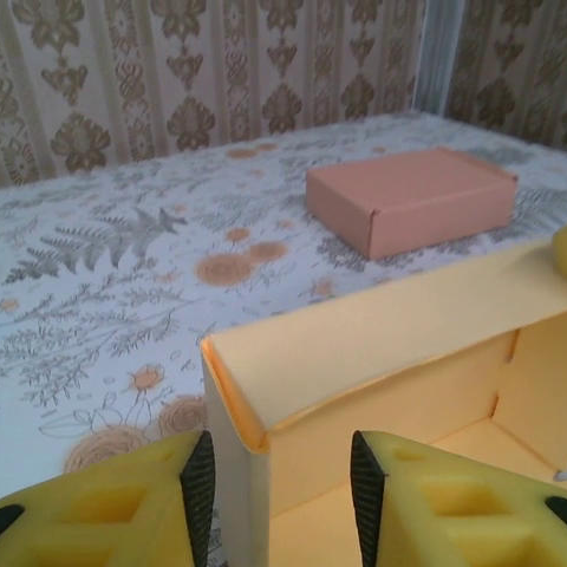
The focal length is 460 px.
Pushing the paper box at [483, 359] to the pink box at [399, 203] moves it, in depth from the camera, farther
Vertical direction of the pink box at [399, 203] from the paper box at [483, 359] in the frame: up
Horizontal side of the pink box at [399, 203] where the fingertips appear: left
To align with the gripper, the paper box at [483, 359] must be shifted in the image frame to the left.
